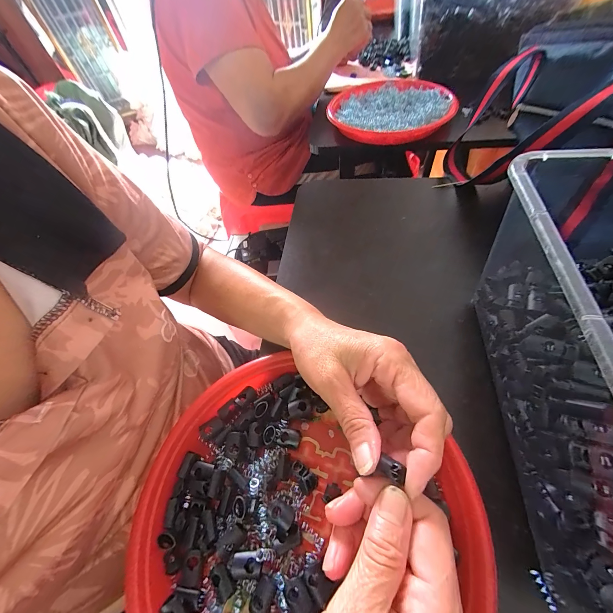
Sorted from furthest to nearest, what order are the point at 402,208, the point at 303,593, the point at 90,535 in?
the point at 402,208 → the point at 90,535 → the point at 303,593

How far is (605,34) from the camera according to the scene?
28.6 centimetres

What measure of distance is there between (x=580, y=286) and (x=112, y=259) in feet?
1.02

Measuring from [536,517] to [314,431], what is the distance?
16.2 centimetres

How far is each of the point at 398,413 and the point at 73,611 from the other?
304mm

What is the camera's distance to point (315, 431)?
0.25 meters

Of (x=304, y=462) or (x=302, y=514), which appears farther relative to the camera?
(x=304, y=462)

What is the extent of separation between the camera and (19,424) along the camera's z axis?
0.494 feet

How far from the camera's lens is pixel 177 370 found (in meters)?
0.29

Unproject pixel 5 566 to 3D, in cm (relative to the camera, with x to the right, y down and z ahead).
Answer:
(-16.9, 14.6, 15.7)

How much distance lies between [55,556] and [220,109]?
799mm

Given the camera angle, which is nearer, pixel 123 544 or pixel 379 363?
pixel 379 363

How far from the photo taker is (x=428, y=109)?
523 millimetres

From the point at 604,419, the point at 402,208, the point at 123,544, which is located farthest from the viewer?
the point at 402,208

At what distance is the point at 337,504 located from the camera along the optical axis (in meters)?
0.16

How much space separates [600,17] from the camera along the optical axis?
29.3 centimetres

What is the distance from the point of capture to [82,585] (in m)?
0.23

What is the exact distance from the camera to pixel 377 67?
755 mm

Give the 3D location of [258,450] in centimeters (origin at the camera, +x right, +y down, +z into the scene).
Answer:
(-4.0, 12.1, 23.6)

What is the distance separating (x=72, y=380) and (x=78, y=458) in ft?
0.17

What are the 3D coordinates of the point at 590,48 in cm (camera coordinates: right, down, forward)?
(30.0, -27.3, 29.7)

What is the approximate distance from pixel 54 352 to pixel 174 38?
727mm

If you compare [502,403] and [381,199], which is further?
[381,199]
